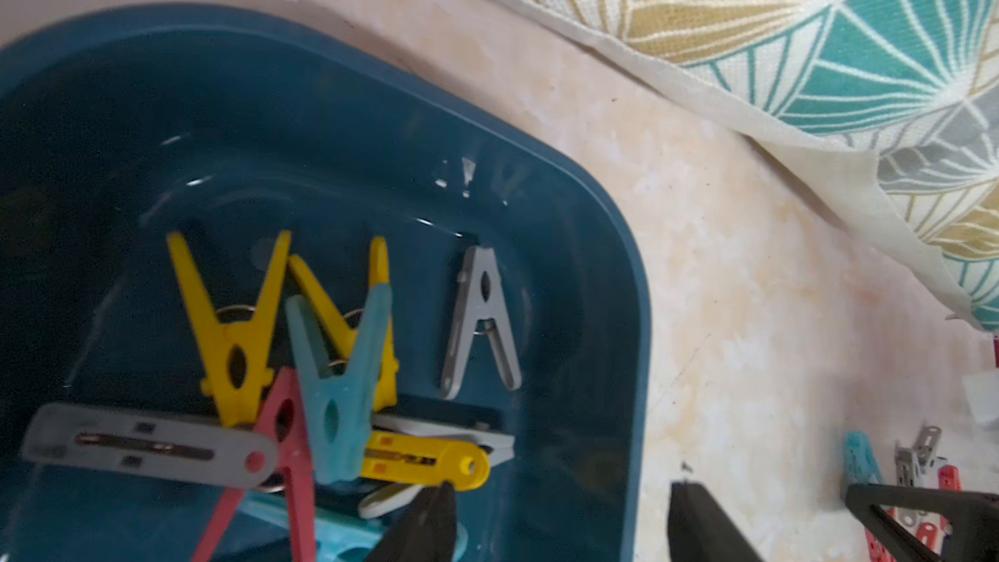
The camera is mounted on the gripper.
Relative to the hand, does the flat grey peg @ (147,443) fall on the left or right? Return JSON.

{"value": "left"}

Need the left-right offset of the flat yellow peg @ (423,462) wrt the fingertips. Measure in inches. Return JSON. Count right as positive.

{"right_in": -1.7}

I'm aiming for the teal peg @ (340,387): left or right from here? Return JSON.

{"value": "left"}

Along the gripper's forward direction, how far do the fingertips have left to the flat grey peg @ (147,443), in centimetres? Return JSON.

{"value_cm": 1.8}

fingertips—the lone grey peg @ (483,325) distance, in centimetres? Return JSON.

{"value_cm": 9.5}

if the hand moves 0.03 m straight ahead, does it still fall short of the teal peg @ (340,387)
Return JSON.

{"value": true}

